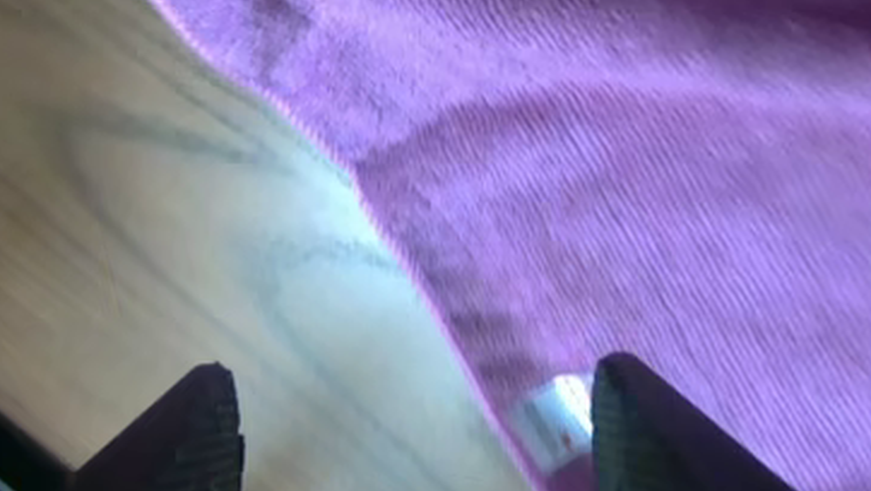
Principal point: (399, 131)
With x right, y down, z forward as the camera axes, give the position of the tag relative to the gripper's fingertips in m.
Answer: 0.043, 0.049, 0.133
